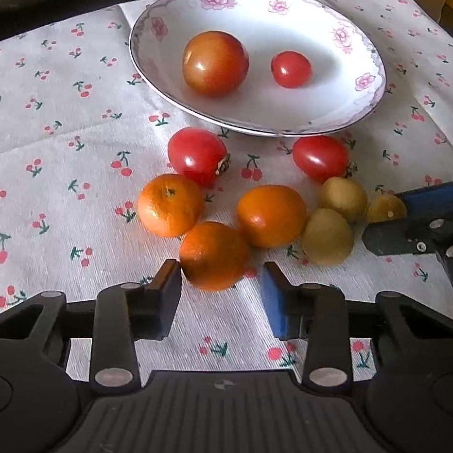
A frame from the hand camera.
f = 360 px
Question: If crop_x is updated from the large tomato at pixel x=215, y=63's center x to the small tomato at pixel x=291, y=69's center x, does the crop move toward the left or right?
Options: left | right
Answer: right

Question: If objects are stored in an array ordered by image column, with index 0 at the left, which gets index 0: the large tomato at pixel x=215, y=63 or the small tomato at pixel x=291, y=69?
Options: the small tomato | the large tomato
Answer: the large tomato

